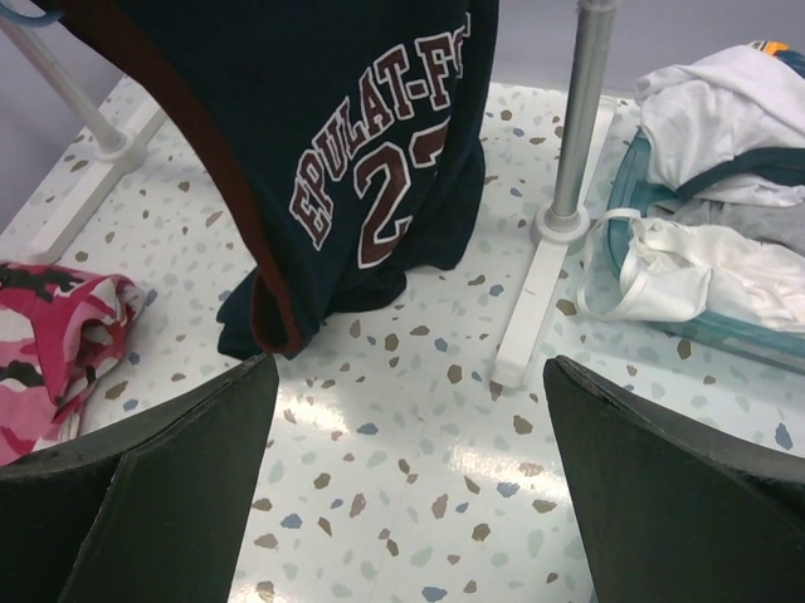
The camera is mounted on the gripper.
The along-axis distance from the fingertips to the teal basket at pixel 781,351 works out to 13.4 cm.
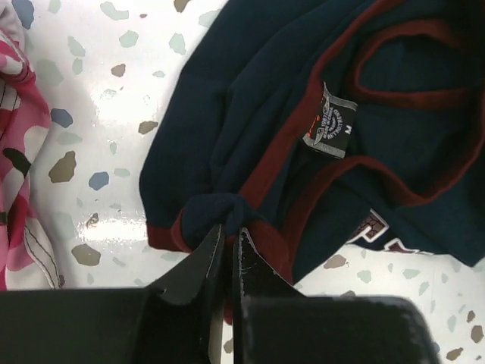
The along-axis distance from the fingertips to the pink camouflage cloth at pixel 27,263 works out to 1.0 cm.
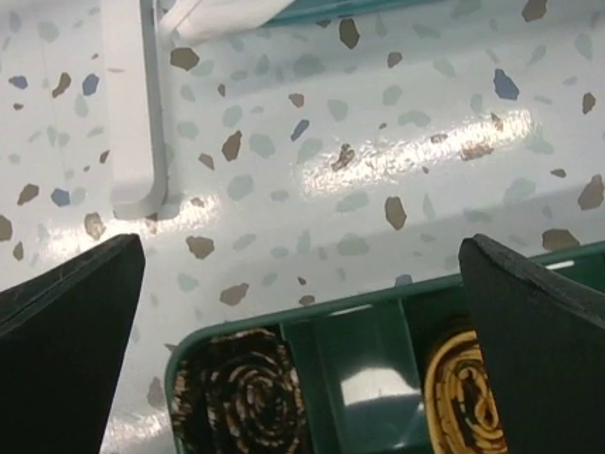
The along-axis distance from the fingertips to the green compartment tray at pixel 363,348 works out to 5.8 cm.
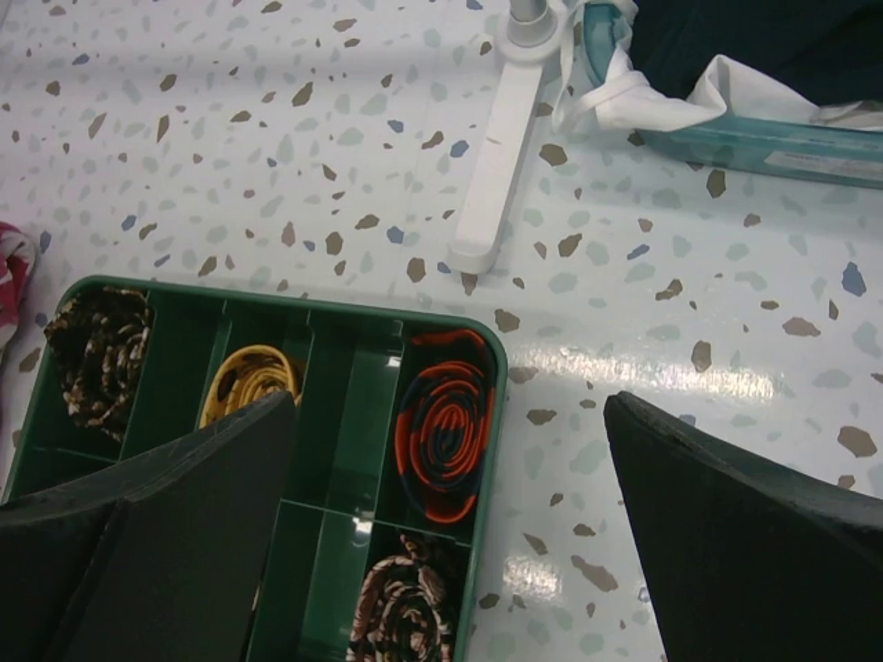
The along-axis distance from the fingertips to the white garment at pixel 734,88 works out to 20.1 cm.
